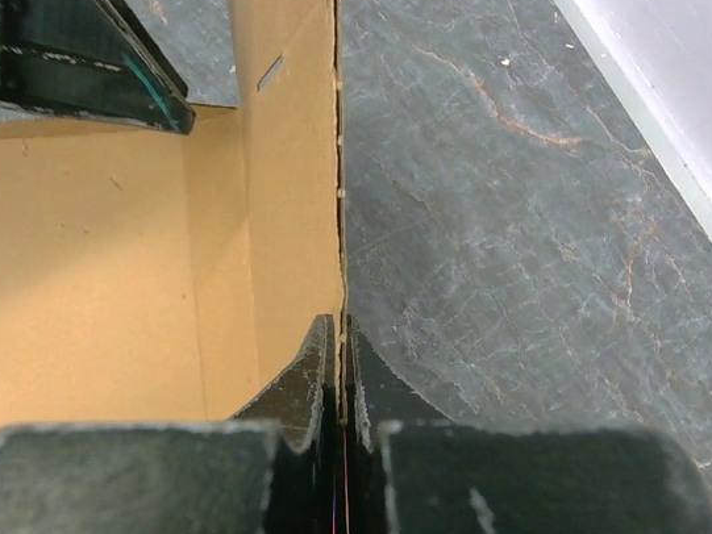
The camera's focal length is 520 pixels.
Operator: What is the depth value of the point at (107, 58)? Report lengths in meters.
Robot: 0.216
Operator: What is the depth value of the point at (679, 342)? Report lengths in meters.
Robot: 0.411
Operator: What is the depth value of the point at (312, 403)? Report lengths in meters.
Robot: 0.086
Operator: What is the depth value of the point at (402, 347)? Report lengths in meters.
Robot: 0.408
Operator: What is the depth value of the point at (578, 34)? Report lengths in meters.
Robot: 0.506
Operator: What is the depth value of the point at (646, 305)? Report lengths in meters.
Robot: 0.420
